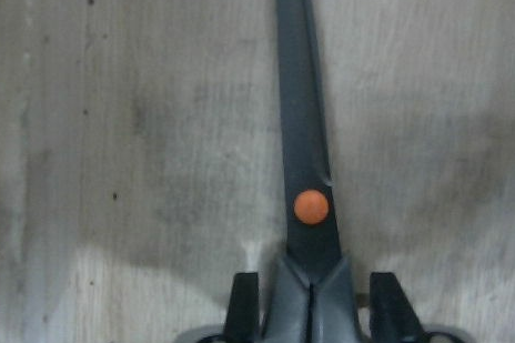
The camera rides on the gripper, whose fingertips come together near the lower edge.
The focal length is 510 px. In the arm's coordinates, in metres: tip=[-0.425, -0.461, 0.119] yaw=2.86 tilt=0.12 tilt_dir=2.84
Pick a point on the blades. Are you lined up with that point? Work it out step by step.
Blades: at (300, 142)
Going straight down, the gripper lands at: (314, 338)
Gap right in the image ≈ -0.007 m
Gap up in the image ≈ 0.063 m
Image right, in the arm's axes = (cos(yaw), sin(yaw)) = (cos(2.86), sin(2.86)) = (-0.961, 0.278)
Image up, in the arm's axes = (-sin(yaw), cos(yaw)) = (-0.278, -0.961)
Move = gap right × image right + gap up × image up = -0.007 × (-0.961, 0.278) + 0.063 × (-0.278, -0.961) = (-0.011, -0.062) m
Target = tip + move = (-0.425, -0.461) + (-0.011, -0.062) = (-0.436, -0.523) m
Length of the move = √((-0.011)² + (-0.062)²) = 0.063 m
Lined up (within 0.02 m)? 0.063 ≥ 0.02, so no
